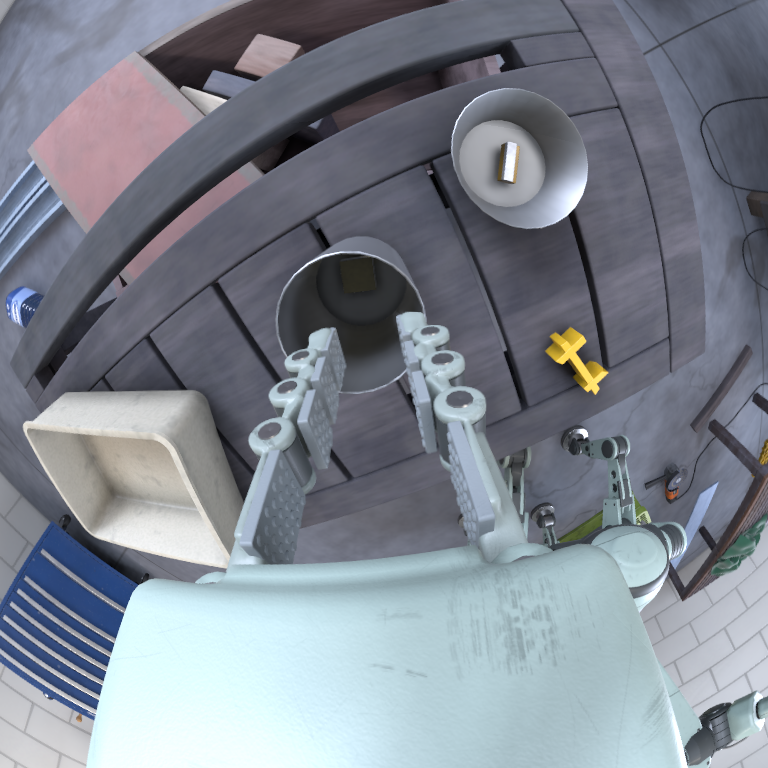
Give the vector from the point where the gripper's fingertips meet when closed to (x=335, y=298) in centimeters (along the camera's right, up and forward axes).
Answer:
(-3.6, 6.3, 13.6)

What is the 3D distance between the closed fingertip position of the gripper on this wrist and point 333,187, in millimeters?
176

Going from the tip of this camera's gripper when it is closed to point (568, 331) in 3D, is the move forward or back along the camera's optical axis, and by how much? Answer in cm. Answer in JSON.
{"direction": "forward", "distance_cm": 14.8}

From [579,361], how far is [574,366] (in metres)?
0.011

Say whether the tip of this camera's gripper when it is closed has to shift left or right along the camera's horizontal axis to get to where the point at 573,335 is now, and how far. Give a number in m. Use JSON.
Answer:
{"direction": "right", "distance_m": 0.187}

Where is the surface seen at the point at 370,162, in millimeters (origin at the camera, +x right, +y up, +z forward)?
(-11, 176, 230)

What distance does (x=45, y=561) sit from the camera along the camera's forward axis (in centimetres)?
89.5

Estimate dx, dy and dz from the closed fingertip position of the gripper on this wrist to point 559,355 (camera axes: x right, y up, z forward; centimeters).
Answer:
(17.1, 1.6, 14.0)

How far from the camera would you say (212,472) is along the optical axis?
32.8 cm

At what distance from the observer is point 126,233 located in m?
0.242

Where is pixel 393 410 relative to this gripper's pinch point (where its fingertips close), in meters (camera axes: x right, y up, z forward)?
(0.016, -0.037, 0.192)

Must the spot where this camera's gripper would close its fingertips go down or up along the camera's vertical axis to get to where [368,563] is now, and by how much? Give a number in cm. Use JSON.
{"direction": "down", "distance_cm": 3.9}

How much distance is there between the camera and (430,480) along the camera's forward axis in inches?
15.29

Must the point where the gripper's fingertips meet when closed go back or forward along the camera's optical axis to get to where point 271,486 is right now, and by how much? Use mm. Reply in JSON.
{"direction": "back", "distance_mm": 68}

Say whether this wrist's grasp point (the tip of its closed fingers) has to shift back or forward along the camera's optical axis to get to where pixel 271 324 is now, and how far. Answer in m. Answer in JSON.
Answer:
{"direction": "forward", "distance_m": 0.147}

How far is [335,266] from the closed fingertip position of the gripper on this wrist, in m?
0.154

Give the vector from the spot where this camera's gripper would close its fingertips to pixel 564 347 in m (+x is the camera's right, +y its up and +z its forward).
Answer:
(0.173, 0.023, 0.133)

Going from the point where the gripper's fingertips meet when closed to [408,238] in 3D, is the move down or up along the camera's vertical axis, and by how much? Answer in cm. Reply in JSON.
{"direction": "up", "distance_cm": 10.9}

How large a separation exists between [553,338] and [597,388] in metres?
0.075
